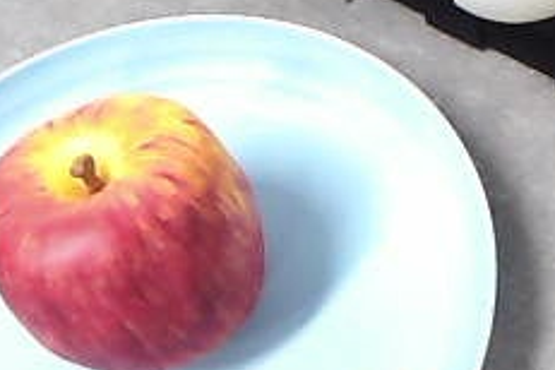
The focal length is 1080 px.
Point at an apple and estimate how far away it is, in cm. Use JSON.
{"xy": [121, 234], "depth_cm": 26.2}
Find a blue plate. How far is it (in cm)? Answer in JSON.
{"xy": [363, 263], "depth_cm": 32.4}
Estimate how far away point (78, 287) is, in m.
0.263
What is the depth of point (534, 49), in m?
0.351
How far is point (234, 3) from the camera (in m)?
0.393
